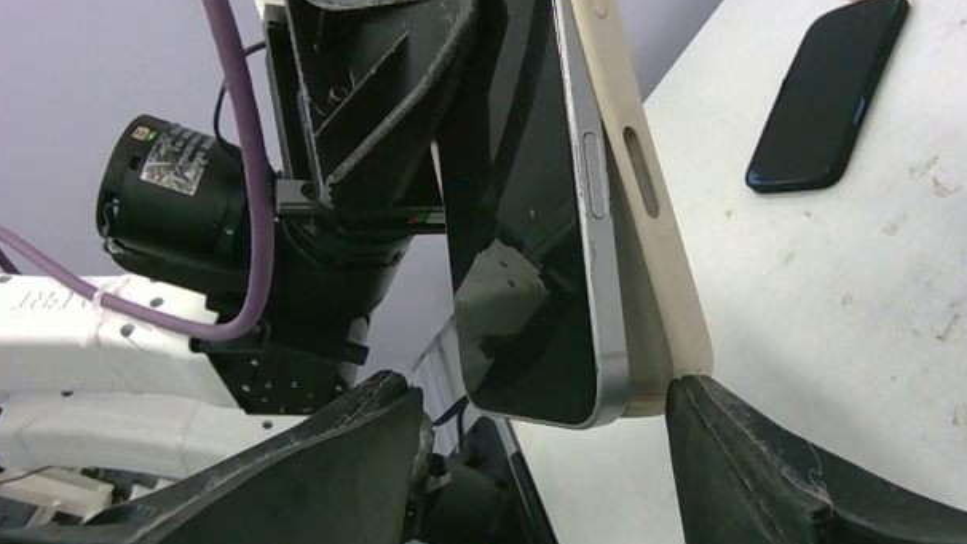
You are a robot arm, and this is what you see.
Should the hand be moved left or right to match up with the beige case near x=664, y=315? Tell me briefly.
Confirmed: right.

